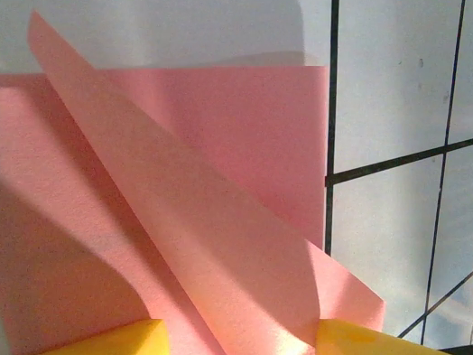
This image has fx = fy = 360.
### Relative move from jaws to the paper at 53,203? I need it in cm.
3.7 to the left; 4.1 up; 0.5 back

